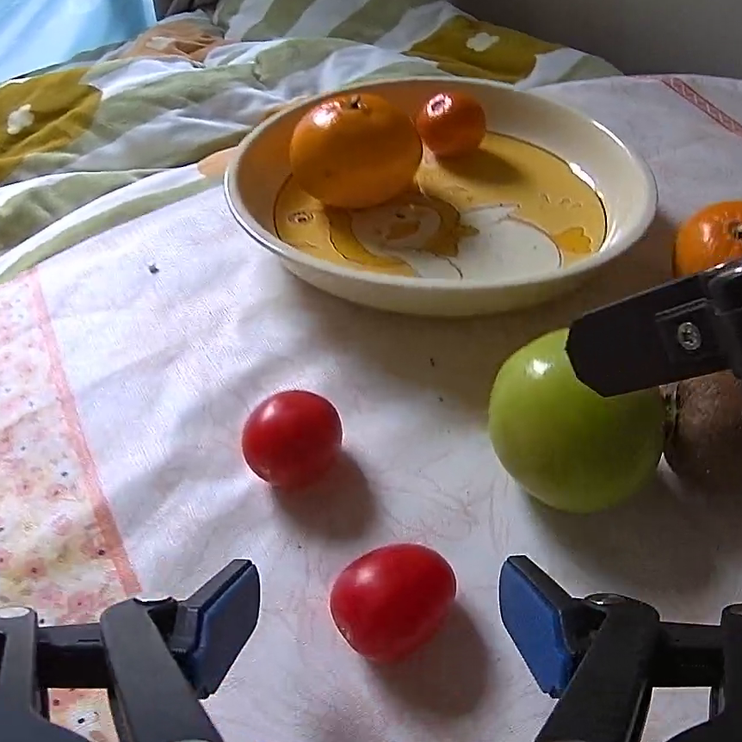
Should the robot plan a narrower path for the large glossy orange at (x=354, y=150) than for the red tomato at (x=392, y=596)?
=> no
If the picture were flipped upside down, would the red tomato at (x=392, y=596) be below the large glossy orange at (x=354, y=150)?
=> no
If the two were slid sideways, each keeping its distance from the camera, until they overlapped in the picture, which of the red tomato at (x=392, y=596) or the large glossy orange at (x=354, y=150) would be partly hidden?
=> the large glossy orange
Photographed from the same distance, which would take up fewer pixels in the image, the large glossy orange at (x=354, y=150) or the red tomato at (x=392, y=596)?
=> the red tomato
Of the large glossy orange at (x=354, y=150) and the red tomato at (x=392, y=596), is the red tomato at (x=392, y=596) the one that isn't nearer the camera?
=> no
